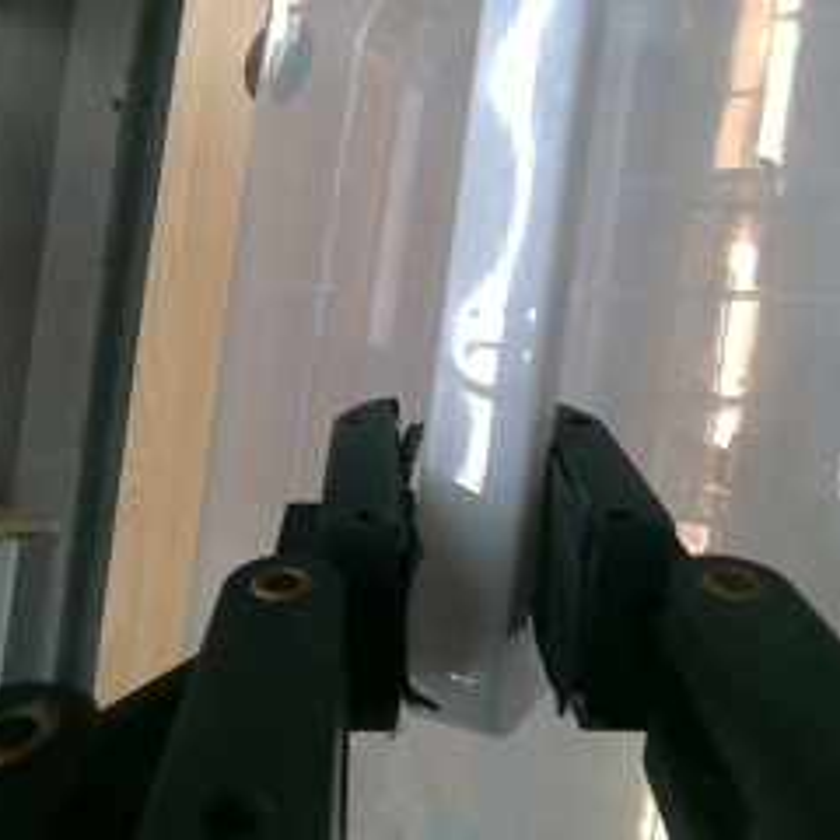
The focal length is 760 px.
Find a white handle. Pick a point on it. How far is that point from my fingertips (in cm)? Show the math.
Where the fingertips would meet: pixel (447, 468), depth ≈ 11.4 cm
White handle: pixel (477, 526), depth ≈ 9.2 cm
Forward = object depth - fingertip depth = 9.2 - 11.4 = -2.2 cm
Right of the fingertips ≈ 0.2 cm
Down from the fingertips ≈ 0.6 cm
Straight-line distance = sqrt(forward^2 + right^2 + down^2) = sqrt((-2.2)^2 + 0.2^2 + 0.6^2) = 2.3 cm
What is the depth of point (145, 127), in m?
1.377
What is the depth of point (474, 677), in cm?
9.2
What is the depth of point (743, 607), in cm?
6.9
